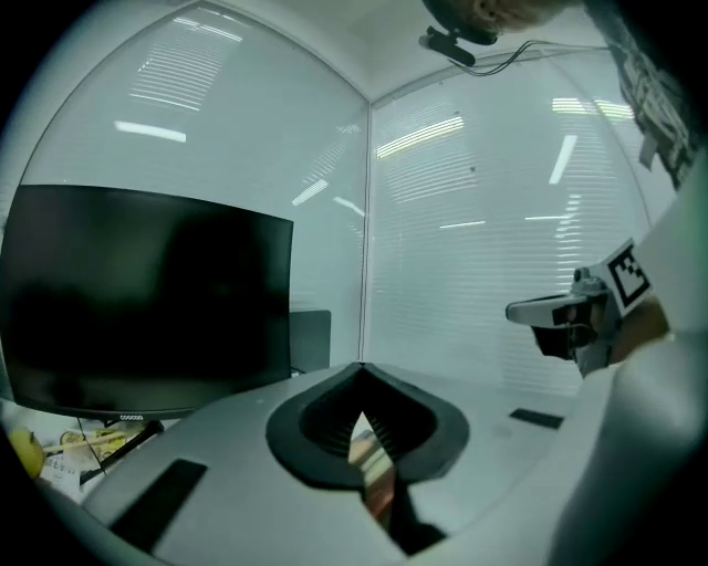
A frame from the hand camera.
Relative to the camera, the point at (294, 321) sits at a depth of fifty centimetres.
The point at (397, 332) has a depth from the camera of sixty-seven centimetres.
In camera coordinates, the point at (281, 239) has a depth of thirty-two centimetres.
The point at (354, 227) appears at a camera distance of seventy-five centimetres.
